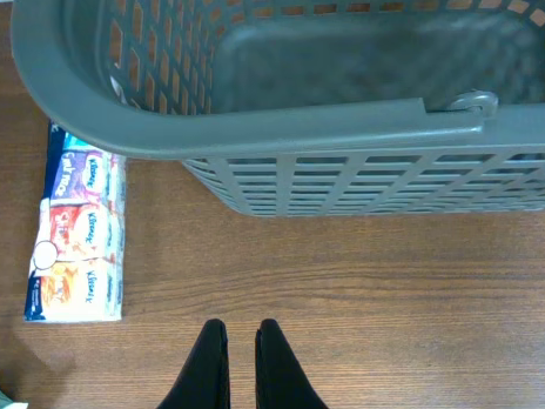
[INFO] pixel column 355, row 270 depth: 393 mm
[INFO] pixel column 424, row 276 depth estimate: 390 mm
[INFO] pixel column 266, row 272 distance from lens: 394 mm
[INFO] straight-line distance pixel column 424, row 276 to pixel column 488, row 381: 108 mm
